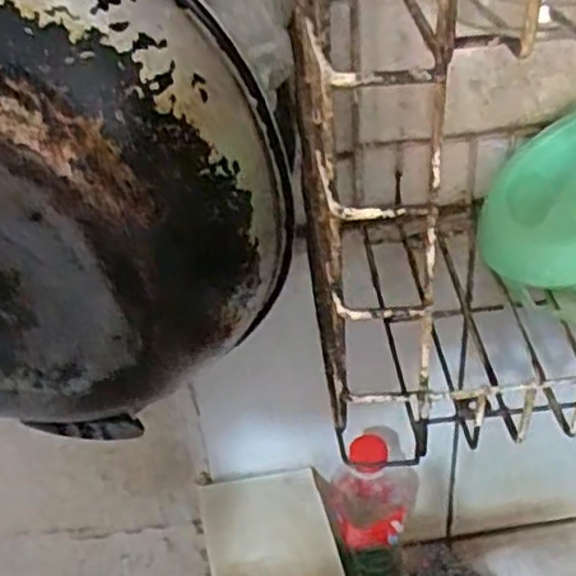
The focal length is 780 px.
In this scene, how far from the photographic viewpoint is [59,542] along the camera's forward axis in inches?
29.03

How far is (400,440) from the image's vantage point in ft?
2.179

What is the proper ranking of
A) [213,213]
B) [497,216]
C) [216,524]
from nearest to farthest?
[213,213] → [497,216] → [216,524]

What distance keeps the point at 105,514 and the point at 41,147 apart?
1.565 ft

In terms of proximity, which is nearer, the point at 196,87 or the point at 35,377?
the point at 196,87

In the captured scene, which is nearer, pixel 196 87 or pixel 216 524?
pixel 196 87

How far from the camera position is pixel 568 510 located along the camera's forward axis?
769 millimetres

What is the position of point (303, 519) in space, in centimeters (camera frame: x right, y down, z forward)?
(1.3, 19.5, 64.0)

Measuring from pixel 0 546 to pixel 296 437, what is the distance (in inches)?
12.20

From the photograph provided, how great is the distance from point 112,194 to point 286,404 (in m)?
0.339

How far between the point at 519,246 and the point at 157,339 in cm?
20.5

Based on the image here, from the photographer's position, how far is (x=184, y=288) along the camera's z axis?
0.384m

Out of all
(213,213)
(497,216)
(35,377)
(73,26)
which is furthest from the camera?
(497,216)

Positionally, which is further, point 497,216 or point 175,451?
point 175,451

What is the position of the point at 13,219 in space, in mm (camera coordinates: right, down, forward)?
(-117, -28, 347)

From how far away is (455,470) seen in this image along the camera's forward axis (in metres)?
0.693

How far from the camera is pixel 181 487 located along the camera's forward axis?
2.291ft

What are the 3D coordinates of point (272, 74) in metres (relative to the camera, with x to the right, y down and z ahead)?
(-0.007, -0.098, 0.377)

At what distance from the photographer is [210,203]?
0.366 metres

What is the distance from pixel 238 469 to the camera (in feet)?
2.233

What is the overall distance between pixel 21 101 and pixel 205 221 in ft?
0.297

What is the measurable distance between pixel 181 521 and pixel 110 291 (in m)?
0.432

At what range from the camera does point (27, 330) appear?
38.8 centimetres
